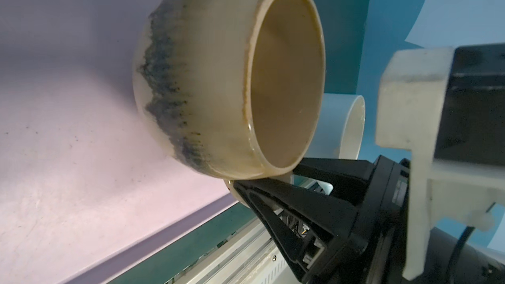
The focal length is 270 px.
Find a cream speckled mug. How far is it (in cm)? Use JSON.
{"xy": [229, 71], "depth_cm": 10.6}
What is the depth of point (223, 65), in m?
0.107
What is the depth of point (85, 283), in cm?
17.3
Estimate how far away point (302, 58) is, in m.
0.154
